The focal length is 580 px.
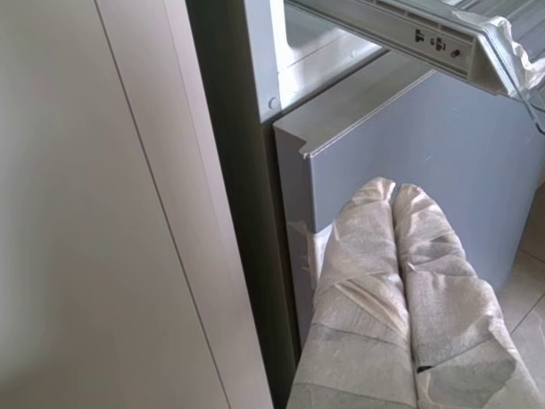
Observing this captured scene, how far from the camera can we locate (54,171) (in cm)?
43.6

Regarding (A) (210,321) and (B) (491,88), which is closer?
(B) (491,88)

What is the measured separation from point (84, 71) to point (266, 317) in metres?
0.439

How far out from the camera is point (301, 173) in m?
0.527

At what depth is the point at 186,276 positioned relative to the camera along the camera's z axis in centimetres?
60.2

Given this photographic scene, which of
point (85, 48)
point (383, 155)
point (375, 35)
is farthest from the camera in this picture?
point (383, 155)

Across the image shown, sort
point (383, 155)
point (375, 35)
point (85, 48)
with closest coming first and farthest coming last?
point (85, 48)
point (375, 35)
point (383, 155)

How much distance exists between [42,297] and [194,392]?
0.962 ft

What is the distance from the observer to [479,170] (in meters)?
0.815

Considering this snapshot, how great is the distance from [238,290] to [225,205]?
13.4cm

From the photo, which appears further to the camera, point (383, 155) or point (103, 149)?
point (383, 155)

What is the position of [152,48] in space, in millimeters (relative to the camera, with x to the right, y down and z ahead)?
(-86, -113, 445)

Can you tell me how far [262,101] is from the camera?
52.6 cm

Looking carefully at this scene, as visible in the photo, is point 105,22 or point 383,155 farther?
point 383,155

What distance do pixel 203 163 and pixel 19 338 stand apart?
0.682 feet

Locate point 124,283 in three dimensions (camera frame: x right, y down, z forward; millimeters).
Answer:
(-132, 71, 542)

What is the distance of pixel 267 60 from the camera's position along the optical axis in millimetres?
508

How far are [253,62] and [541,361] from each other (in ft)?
3.353

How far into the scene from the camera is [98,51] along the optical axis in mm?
415

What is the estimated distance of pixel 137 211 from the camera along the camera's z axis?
0.511 m

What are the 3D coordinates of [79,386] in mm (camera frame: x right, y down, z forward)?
(-180, 171, 565)

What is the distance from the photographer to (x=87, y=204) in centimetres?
47.1
